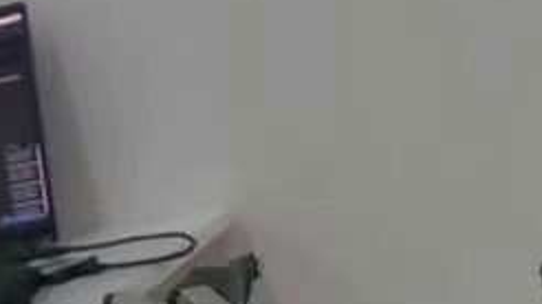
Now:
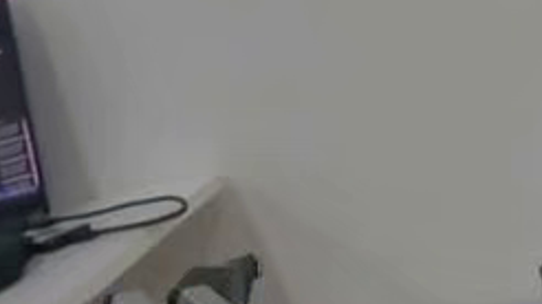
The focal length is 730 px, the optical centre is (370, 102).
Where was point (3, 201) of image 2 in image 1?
[12, 226]
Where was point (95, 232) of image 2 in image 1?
[102, 266]
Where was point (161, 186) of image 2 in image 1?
[171, 220]
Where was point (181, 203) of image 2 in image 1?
[189, 241]
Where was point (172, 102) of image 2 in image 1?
[186, 135]
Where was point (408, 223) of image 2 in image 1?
[415, 269]
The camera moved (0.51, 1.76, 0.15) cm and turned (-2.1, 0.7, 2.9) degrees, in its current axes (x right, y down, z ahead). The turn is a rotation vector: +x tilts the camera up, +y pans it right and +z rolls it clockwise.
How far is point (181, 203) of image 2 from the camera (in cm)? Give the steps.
In image 1: (189, 241)
Lens distortion: small
With the camera's turn undone = (189, 241) rotated by (2.1, -0.7, -2.9) degrees = (187, 223)
Disparity in y = 223 − 203 = 20 px
Pixels from centre = 223 − 102 = 121 px
Depth = (focal length × move down − pixels from centre × move ahead) ÷ disparity = (730 × 1.76 − 121 × 0.15) ÷ 20 = (1284.8 − 18.15) ÷ 20 = 1266.65 ÷ 20 = 63.3 cm
